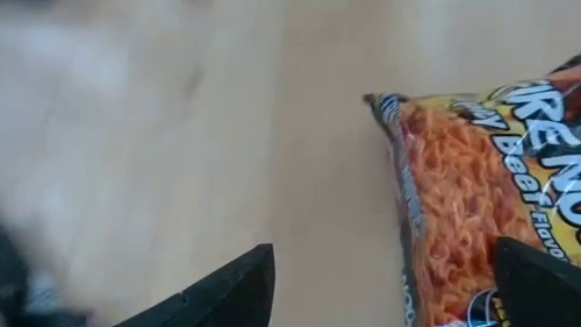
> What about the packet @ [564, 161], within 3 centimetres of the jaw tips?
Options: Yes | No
No
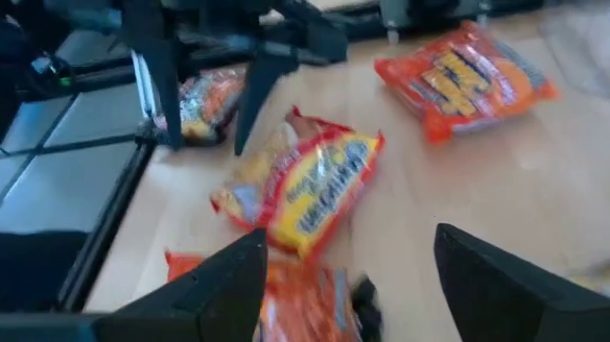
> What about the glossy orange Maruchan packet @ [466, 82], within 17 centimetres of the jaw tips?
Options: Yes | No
No
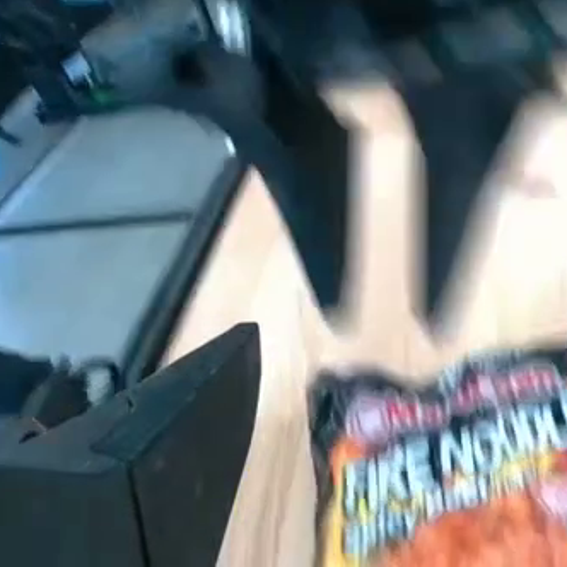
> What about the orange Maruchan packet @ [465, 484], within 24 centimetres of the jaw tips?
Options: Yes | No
Yes
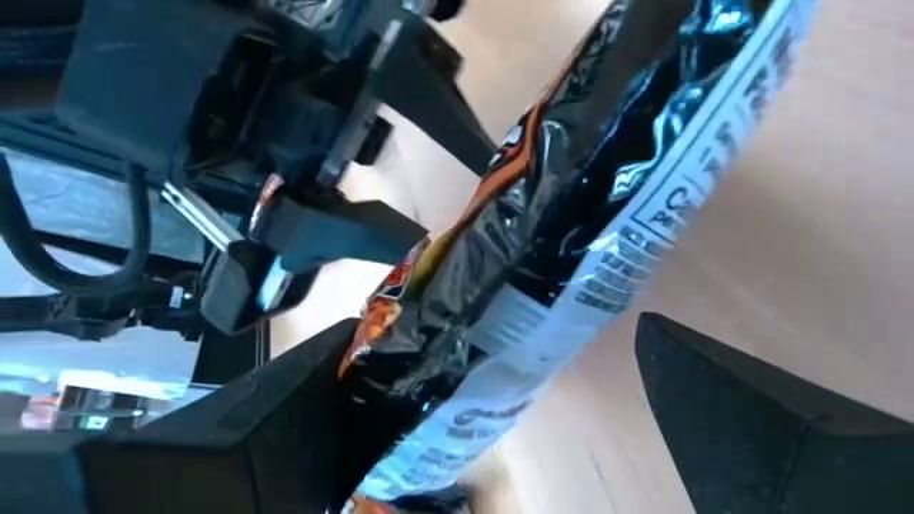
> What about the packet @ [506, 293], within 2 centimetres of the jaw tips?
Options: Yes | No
No
